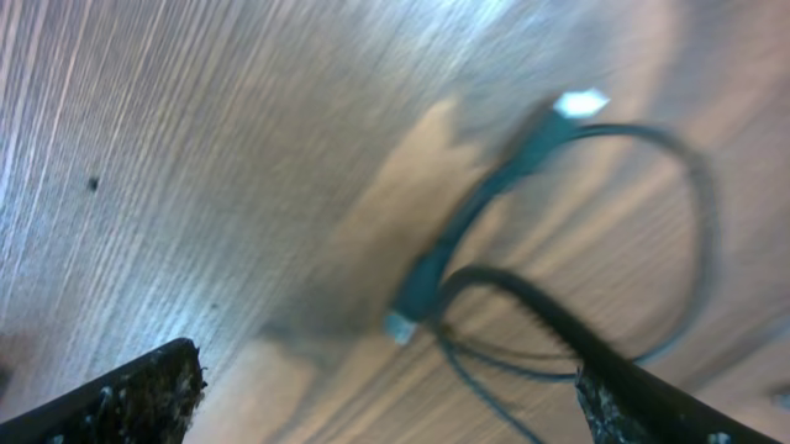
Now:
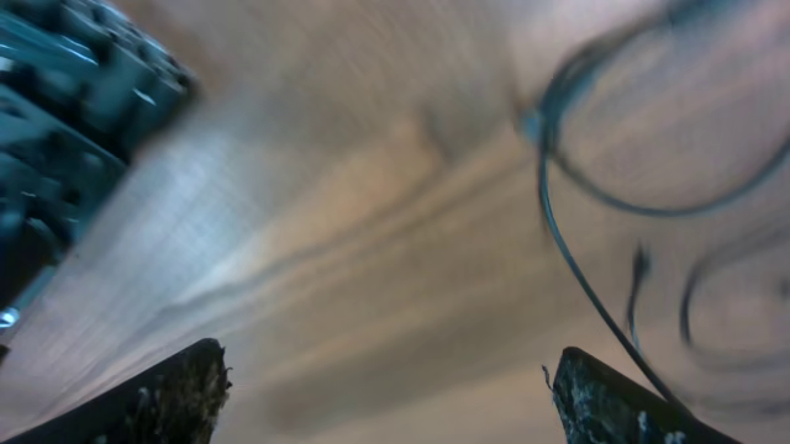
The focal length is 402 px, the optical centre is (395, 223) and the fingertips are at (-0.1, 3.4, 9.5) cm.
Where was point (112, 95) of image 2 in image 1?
out of view
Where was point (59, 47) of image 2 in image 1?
out of view
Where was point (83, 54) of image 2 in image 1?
out of view
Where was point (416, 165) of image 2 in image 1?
[294, 381]
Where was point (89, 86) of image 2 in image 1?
out of view
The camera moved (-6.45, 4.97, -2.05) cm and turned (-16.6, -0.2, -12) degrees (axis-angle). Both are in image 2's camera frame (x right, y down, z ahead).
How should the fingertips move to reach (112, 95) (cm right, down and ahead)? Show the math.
Same point in image 1: out of view, so can't triangulate
Estimated depth ≈ 18.2 cm
Right of the camera ≈ -13.0 cm
Down from the camera ≈ -5.9 cm
From the fingertips = (right, down, depth) - fingertips = (-13.0, -5.9, 18.2) - (-0.1, 3.4, 9.5) = (-12.9, -9.3, 8.7) cm
Between the fingers? no
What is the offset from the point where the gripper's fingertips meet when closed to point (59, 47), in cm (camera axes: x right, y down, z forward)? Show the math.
Same point in image 1: out of view, so can't triangulate
Estimated depth ≈ 16.4 cm
Right of the camera ≈ -13.9 cm
Down from the camera ≈ -7.3 cm
From the fingertips = (right, down, depth) - fingertips = (-13.9, -7.3, 16.4) - (-0.1, 3.4, 9.5) = (-13.8, -10.7, 6.9) cm
Between the fingers? no
